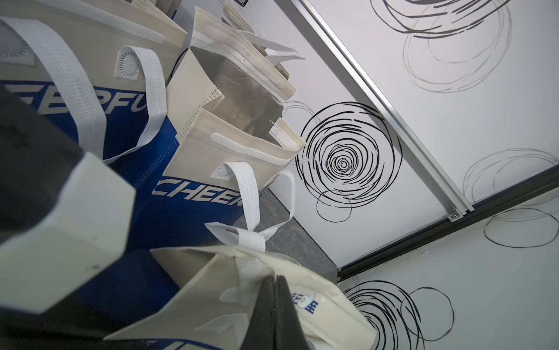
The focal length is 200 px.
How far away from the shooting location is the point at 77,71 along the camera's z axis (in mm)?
149

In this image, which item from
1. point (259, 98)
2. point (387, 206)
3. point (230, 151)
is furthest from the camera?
point (387, 206)

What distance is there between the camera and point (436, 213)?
591mm

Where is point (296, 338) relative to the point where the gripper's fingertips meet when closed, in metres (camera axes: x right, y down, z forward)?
(0.006, -0.004, -0.036)

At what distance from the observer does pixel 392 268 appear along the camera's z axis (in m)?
0.62

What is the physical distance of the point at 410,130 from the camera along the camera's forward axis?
0.51m

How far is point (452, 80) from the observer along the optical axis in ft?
1.56

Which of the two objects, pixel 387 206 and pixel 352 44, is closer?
pixel 352 44

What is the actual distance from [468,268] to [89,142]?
73.6 cm

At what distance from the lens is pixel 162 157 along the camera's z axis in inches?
9.88

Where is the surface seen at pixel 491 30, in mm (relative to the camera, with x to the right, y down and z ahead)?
(479, -294, 429)

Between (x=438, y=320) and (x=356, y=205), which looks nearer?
(x=438, y=320)

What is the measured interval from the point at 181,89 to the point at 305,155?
48.7 cm

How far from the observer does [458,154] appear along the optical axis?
52.0cm

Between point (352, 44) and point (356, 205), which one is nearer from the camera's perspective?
point (352, 44)

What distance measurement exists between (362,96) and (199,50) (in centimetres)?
47.6

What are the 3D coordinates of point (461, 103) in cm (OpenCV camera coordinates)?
(46.7, -16.5, 48.5)

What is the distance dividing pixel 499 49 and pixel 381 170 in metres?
0.34

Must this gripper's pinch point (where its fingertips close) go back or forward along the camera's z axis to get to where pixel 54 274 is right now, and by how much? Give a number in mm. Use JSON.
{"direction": "back", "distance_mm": 46}

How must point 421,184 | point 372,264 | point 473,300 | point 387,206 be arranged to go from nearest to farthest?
point 473,300 → point 421,184 → point 387,206 → point 372,264

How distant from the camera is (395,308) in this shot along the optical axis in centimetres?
52.4

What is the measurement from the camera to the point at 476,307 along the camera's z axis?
0.41 m

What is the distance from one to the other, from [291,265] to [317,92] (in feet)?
1.87

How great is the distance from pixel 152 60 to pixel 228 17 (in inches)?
10.71

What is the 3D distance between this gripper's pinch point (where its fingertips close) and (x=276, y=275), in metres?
0.004

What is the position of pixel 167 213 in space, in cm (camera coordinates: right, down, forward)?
(-13.2, 4.5, 24.3)

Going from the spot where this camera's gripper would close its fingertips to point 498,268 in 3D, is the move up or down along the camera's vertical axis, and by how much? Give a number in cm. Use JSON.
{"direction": "down", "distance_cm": 14.1}
